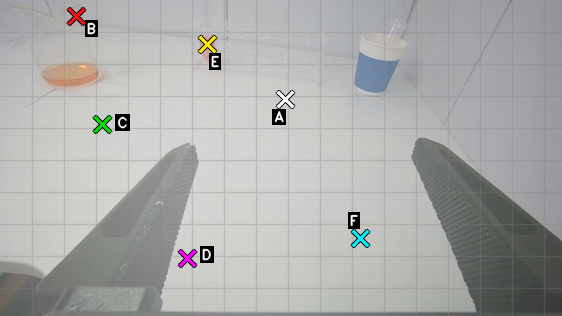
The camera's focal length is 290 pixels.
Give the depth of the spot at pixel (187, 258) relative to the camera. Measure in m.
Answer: 0.229
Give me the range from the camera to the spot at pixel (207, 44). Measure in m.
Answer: 0.499
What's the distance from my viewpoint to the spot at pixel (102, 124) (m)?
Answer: 0.358
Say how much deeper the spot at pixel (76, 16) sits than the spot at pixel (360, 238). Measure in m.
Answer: 0.124
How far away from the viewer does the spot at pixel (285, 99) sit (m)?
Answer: 0.464
